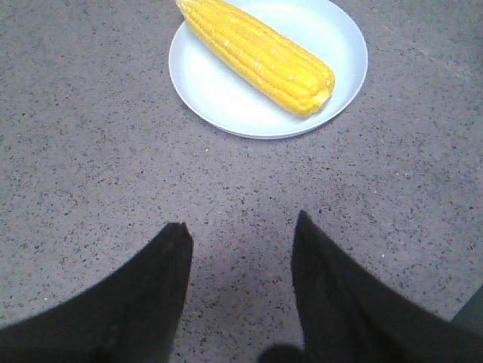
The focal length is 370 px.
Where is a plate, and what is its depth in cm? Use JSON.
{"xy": [208, 86], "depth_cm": 35.0}
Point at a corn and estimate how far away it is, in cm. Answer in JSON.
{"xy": [275, 64], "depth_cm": 30.4}
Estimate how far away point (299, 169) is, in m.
0.309
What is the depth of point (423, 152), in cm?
31.1
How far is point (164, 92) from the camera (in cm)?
35.5
